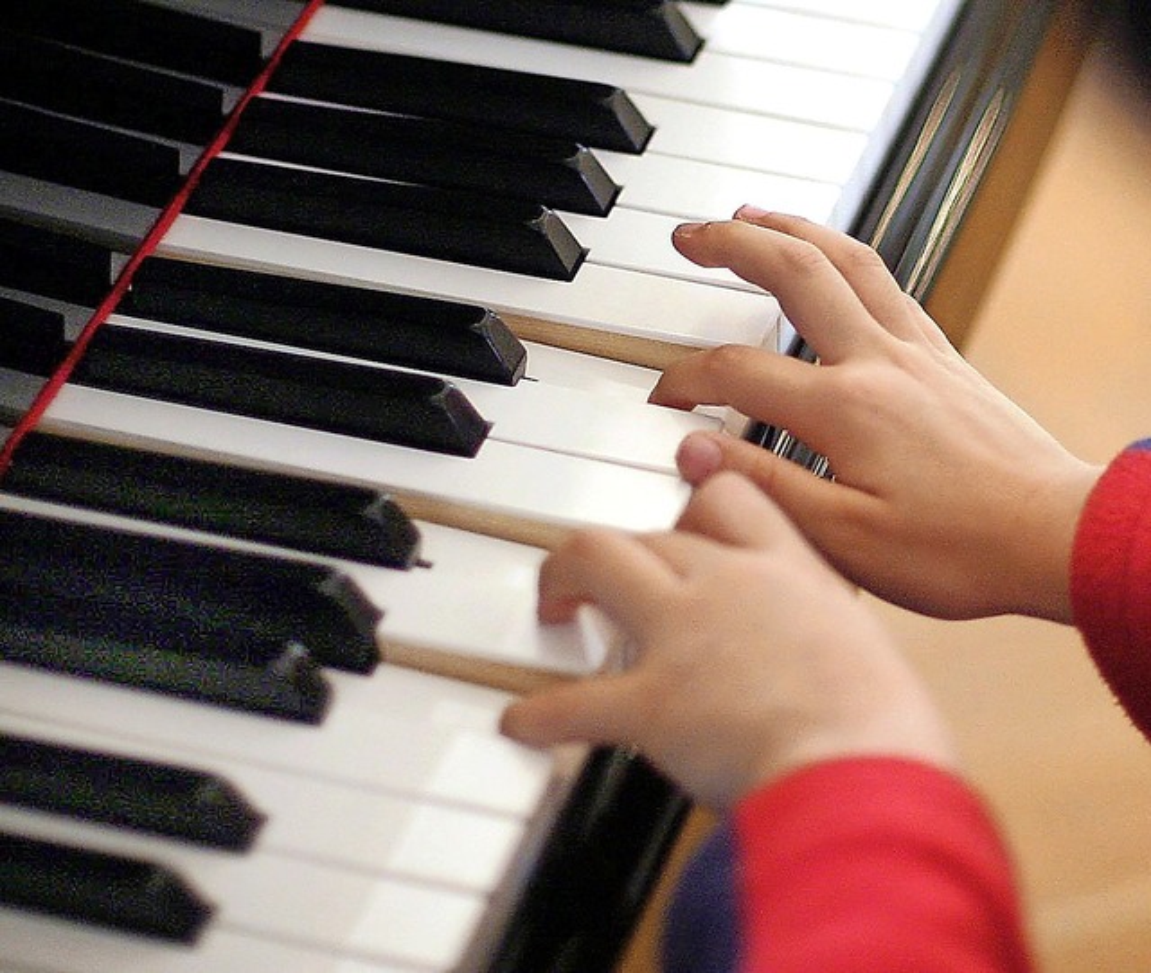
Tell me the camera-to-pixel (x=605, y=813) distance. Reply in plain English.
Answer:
The depth is 49.0 cm.
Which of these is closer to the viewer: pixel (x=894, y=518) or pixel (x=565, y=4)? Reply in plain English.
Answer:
The closer one is pixel (x=894, y=518).
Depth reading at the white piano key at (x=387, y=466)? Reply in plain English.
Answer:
About 52.0 cm from the camera.
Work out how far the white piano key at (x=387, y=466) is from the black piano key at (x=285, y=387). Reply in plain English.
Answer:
The distance is about 3.1 cm.
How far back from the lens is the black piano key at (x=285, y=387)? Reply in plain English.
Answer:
Looks like 53.2 cm.
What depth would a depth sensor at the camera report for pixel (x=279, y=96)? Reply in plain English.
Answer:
The camera is 60.5 cm from pixel (x=279, y=96).
